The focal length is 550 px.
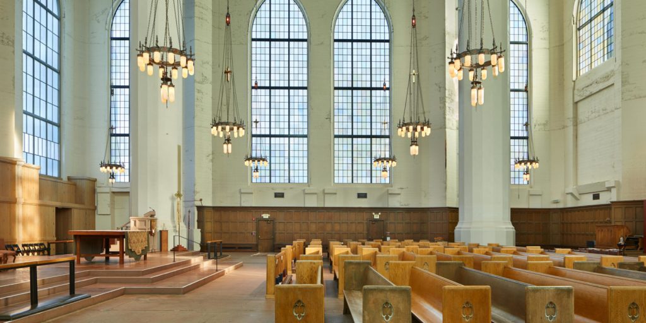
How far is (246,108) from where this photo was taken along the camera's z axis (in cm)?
2552

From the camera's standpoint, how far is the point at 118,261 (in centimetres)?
1325

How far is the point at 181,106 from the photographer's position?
2023cm

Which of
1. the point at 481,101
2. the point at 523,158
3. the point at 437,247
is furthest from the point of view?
the point at 523,158

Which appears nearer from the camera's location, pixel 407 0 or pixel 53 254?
pixel 53 254

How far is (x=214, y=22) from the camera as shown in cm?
2541

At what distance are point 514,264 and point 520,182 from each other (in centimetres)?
1860

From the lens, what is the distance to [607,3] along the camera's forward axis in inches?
888

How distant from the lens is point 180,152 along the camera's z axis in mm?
19922

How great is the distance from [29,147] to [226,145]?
312 inches

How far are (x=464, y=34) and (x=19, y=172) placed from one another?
1588 centimetres

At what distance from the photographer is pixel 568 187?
82.0ft

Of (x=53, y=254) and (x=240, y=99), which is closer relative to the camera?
(x=53, y=254)

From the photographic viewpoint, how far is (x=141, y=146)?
1816 cm

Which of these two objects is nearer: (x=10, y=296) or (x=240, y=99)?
(x=10, y=296)

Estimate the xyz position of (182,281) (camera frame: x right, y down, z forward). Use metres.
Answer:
(-2.82, 2.40, 10.98)

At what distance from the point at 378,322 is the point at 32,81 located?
2193cm

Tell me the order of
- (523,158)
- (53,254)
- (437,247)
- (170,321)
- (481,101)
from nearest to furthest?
1. (170,321)
2. (437,247)
3. (481,101)
4. (53,254)
5. (523,158)

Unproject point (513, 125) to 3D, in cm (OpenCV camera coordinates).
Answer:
(915, -174, 2623)

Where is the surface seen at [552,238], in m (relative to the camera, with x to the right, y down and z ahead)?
(10.69, 3.56, 25.42)

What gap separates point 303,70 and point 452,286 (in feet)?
73.9

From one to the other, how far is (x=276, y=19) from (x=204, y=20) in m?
3.72

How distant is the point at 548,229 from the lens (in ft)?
84.1
